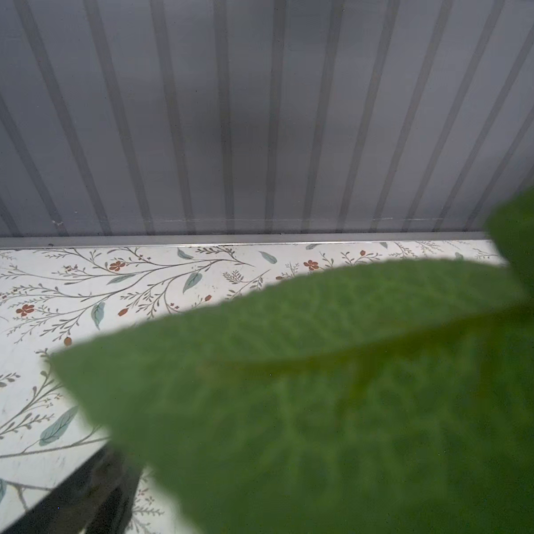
Q: How much space is there between your fingertips and the large green leaf at (447, 446)?
A: 0.045 meters from the fingertips.
